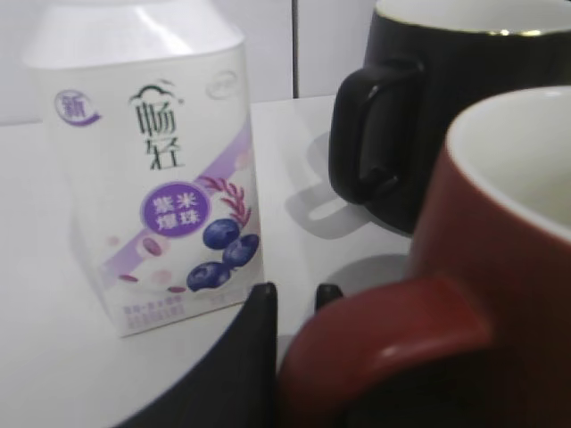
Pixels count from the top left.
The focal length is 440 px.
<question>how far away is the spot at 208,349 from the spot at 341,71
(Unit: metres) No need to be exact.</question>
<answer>Approximately 0.25 metres.</answer>
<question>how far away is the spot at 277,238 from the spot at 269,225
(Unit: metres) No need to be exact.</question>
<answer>Approximately 0.01 metres.</answer>
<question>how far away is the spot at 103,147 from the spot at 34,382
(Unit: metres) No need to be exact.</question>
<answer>Approximately 0.08 metres.</answer>
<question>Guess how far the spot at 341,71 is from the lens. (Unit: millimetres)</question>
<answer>The depth is 331 millimetres.</answer>
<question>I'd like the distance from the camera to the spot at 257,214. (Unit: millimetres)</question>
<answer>145 millimetres or so.</answer>
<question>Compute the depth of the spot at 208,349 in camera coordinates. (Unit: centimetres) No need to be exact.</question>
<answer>Approximately 15 centimetres.</answer>
